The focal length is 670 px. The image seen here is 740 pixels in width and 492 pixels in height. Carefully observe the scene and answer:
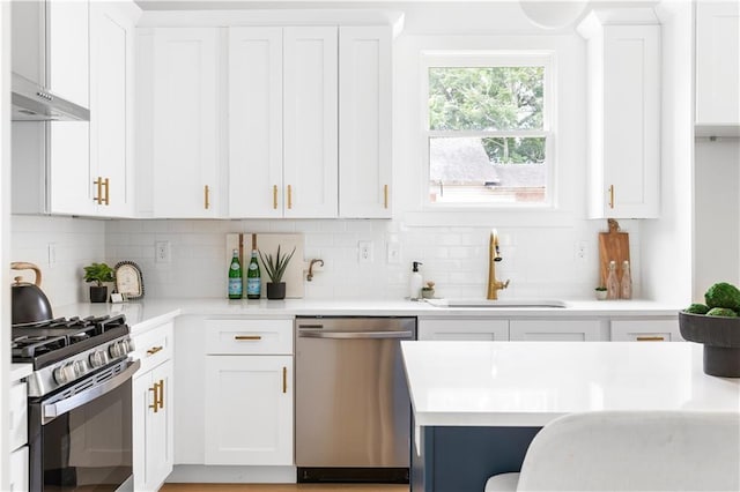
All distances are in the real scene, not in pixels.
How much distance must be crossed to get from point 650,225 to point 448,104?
1.39 m

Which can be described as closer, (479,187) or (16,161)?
(16,161)

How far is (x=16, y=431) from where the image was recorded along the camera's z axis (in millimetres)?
1848

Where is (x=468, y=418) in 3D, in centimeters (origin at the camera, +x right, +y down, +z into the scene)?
(20, 35, 137)

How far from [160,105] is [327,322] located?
152cm

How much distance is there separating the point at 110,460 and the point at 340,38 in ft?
7.82

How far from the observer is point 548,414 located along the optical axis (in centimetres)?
137

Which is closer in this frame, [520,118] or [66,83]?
[66,83]

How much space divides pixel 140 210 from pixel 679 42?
9.87 ft

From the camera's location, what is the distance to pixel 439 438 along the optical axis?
1.53 meters

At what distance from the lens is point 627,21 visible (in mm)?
3674

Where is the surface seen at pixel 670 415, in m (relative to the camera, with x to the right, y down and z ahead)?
(0.50, 0.28, 1.10)

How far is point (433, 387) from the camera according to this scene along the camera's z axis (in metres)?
1.58

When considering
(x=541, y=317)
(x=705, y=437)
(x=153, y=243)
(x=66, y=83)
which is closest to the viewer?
(x=705, y=437)

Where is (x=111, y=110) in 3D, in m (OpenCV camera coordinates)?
(-1.29, -0.68, 3.32)

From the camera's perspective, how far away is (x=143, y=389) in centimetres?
293

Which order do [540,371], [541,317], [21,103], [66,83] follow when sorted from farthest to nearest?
[541,317], [66,83], [21,103], [540,371]

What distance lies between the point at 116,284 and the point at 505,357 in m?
2.52

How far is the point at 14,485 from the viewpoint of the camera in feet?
6.05

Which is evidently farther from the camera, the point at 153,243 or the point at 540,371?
the point at 153,243

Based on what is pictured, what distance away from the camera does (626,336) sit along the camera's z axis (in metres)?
3.35

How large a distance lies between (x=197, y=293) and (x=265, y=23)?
160 cm

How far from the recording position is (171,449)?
10.9ft
